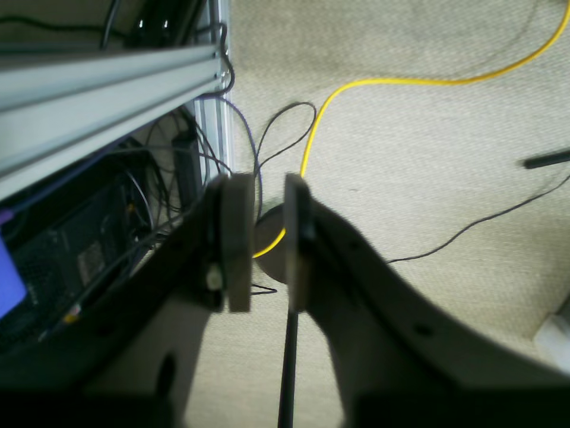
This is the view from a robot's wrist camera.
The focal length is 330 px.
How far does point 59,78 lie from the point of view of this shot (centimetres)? 19.6
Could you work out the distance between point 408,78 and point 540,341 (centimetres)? 72.6
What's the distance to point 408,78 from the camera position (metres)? 0.566
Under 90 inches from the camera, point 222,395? Yes.
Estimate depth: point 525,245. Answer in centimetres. 71.3
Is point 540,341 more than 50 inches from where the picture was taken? No.
